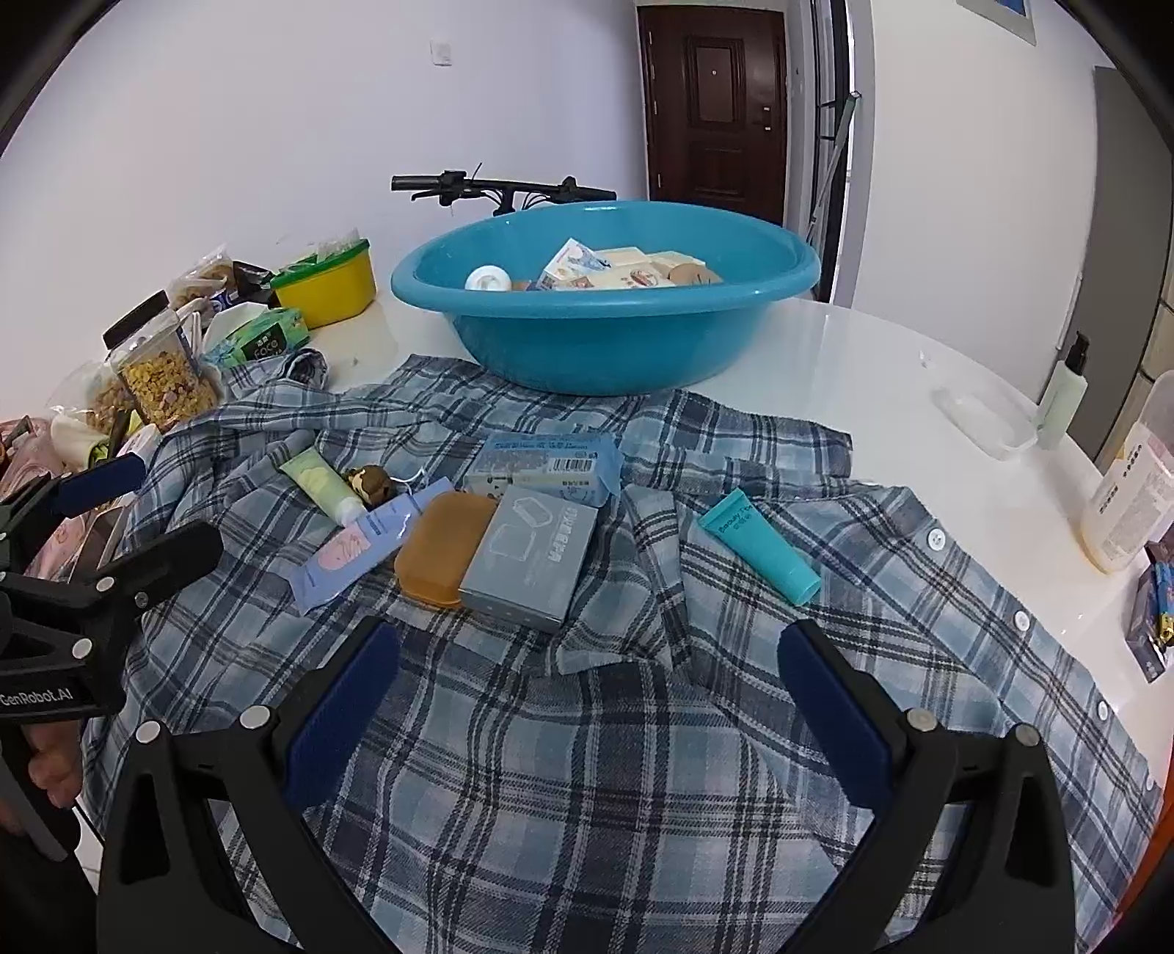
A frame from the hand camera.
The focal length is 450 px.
1. What depth does the camera see the blue basin at pixel [569, 343] at in cm?
roughly 25.5 centimeters
2. How much is the width of the box at pixel [523, 571] in cm?
roughly 4.6 centimeters
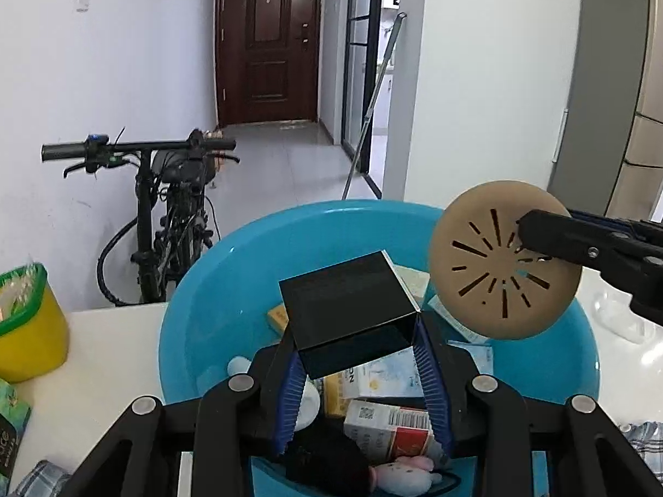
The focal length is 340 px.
3. What depth does the camera see the disc at pixel [506, 291] at in cm?
roughly 15.1 centimeters
4. How much is the width of the black box at pixel [352, 313] in cm?
roughly 4.1 centimeters
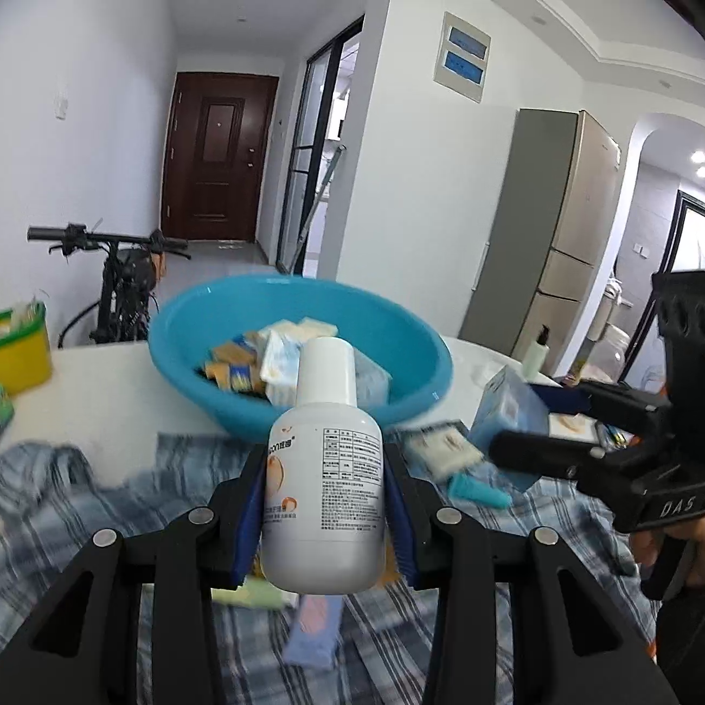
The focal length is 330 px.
5. What depth does the camera see the white bottle at pixel [323, 532] at in cm?
roughly 8.2 centimeters
6. How much is the width of the white bottle at pixel [323, 532] in cm?
roughly 3.6 centimeters
